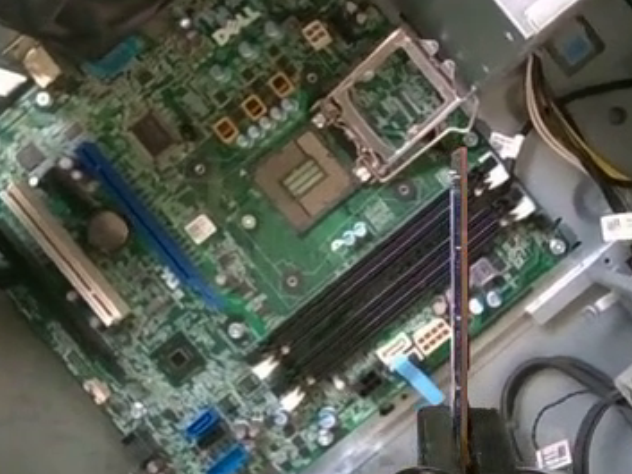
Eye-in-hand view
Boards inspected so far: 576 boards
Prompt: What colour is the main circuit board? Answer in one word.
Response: Green

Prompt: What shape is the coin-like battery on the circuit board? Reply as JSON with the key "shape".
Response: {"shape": "round"}

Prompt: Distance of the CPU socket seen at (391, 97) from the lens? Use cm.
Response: About 36.2 centimeters

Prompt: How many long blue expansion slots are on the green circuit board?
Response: There is one long blue expansion slot.

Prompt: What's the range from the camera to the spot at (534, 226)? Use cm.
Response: About 35.7 centimeters

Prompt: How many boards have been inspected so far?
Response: So far, 576 boards have been inspected.

